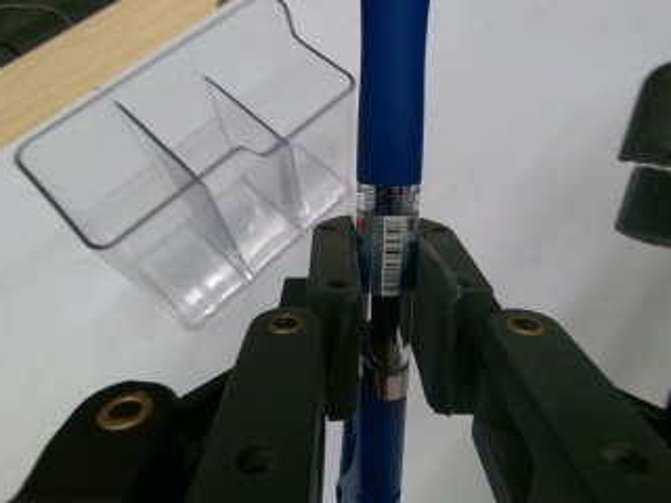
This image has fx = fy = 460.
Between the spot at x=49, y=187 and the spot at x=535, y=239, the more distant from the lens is the spot at x=535, y=239.
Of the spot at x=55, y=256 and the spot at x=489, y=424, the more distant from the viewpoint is the spot at x=55, y=256.
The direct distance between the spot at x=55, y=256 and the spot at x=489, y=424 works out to 27 centimetres.
